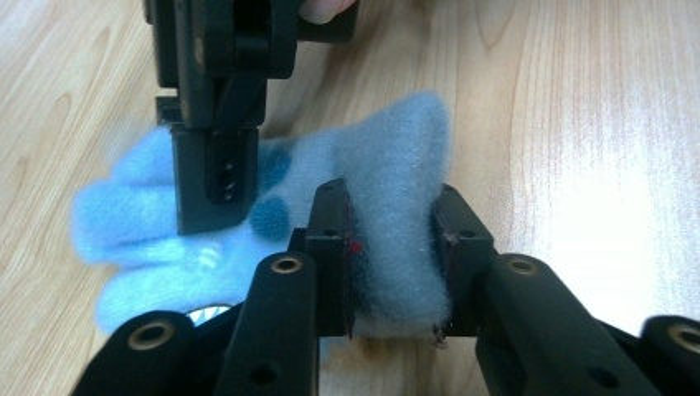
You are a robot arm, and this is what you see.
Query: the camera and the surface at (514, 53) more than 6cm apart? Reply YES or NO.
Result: YES
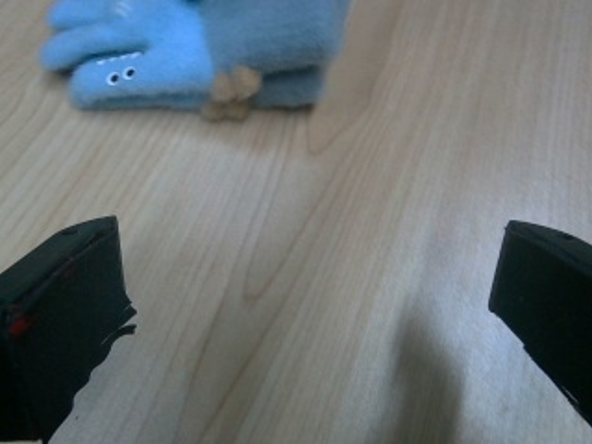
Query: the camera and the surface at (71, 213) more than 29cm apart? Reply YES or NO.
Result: NO
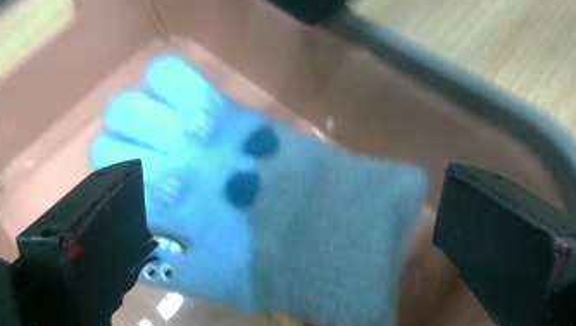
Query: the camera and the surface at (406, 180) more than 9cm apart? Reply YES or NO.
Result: YES
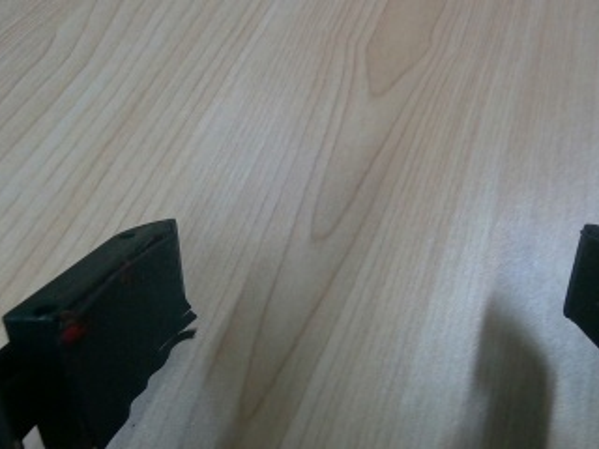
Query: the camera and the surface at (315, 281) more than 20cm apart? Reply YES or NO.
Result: NO
